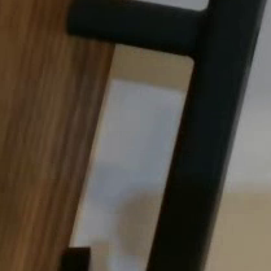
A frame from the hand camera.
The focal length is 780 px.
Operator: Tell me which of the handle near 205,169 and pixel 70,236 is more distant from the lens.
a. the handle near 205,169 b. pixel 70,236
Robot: b
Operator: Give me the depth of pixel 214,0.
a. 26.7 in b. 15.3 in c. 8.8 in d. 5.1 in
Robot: c
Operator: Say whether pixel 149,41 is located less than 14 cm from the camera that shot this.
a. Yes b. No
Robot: b
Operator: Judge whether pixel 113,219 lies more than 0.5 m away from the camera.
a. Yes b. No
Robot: b
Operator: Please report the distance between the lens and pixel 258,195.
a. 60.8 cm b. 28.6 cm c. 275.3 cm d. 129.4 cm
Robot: b
